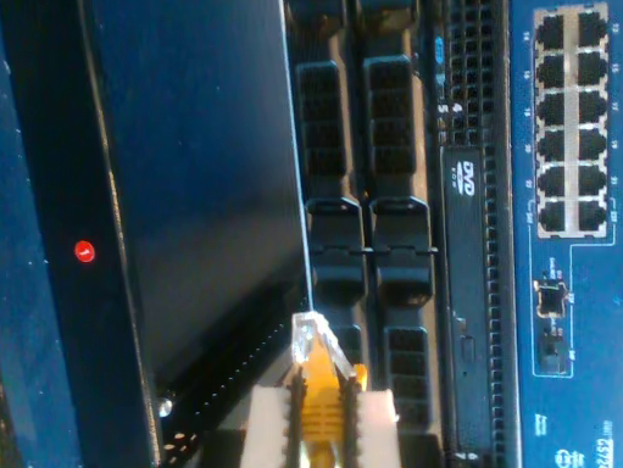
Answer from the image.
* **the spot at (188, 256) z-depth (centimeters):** 50.4
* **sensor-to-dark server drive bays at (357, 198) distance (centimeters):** 30.1
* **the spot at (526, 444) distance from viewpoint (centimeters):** 32.0
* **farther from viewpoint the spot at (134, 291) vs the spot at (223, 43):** spot at (223, 43)
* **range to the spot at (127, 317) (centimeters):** 36.2
